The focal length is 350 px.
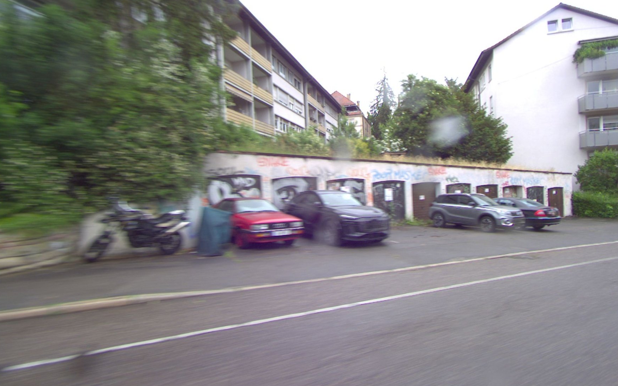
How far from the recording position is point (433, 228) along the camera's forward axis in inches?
570

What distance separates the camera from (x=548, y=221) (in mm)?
14528

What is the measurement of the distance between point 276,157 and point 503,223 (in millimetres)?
9633

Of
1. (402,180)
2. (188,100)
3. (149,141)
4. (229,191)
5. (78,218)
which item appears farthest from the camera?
(402,180)

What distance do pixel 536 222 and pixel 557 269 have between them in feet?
29.6

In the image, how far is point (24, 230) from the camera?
6.63m

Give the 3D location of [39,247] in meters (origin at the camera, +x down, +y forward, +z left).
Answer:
(1.00, 6.83, 5.15)

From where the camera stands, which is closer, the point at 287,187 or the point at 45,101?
the point at 45,101

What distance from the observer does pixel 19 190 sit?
676cm

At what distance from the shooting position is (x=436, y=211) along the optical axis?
16.5 meters

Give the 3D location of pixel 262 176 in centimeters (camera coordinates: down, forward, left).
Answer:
(-61, 1386, 184)

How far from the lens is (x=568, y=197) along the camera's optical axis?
25.2m

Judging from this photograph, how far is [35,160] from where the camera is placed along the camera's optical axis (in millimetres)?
7022

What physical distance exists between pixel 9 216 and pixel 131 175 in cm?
239

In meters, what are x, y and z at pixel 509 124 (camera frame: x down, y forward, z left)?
(-5.81, 29.86, -17.62)

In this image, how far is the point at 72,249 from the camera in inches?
309

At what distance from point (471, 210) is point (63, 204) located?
14345mm

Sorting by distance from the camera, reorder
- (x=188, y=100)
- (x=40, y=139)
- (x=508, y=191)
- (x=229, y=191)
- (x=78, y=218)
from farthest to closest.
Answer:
(x=508, y=191) > (x=229, y=191) > (x=188, y=100) > (x=78, y=218) > (x=40, y=139)

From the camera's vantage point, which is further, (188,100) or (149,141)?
(188,100)

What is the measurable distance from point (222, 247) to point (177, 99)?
384 centimetres

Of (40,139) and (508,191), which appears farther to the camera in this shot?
(508,191)

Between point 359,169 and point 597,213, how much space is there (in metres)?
19.6

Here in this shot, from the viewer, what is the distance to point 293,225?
31.4 ft
